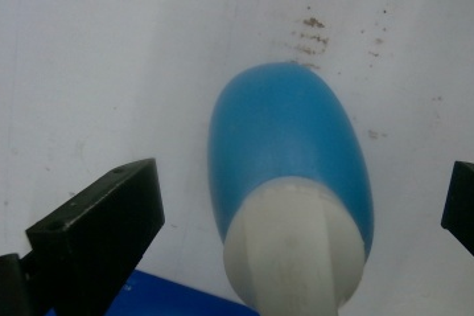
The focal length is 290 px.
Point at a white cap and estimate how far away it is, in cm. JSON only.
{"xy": [295, 259], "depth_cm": 5.7}
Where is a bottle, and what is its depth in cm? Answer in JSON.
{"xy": [289, 187], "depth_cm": 6.8}
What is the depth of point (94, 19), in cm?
23.8
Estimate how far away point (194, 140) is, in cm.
25.3
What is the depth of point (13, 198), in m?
0.275
